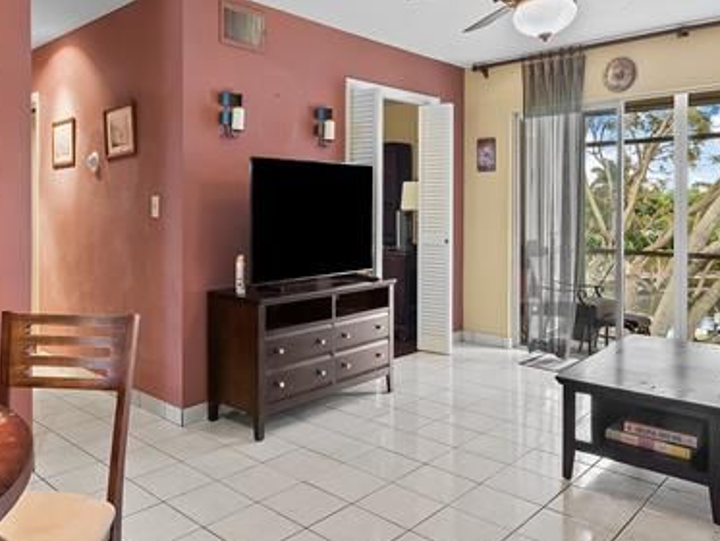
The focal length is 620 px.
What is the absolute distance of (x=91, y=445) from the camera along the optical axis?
10.8 feet

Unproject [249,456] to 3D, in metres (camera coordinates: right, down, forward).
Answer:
(-0.60, 0.94, 3.28)

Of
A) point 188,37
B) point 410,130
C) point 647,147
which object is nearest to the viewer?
point 188,37

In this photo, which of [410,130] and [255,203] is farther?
[410,130]

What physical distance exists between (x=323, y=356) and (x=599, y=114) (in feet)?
10.6

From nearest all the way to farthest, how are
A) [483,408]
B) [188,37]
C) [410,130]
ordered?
1. [188,37]
2. [483,408]
3. [410,130]

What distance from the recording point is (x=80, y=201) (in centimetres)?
434

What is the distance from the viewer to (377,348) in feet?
14.3

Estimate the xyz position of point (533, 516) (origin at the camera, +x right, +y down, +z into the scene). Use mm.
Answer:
(689, 998, 2825)

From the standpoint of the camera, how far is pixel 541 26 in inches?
112

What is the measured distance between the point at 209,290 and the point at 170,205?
22.7 inches

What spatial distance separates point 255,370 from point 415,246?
2.74 meters

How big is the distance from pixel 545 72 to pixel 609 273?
69.8 inches

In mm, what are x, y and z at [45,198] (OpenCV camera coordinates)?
(-2600, -601, 4770)

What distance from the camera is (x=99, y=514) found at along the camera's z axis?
5.47 ft

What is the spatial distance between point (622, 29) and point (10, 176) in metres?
4.46

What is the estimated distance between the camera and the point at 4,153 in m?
2.74

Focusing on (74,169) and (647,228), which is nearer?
(74,169)

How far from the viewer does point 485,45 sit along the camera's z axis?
16.9ft

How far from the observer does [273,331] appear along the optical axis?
3575 millimetres

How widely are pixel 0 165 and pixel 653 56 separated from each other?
15.5 ft

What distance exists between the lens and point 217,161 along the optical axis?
12.2 feet
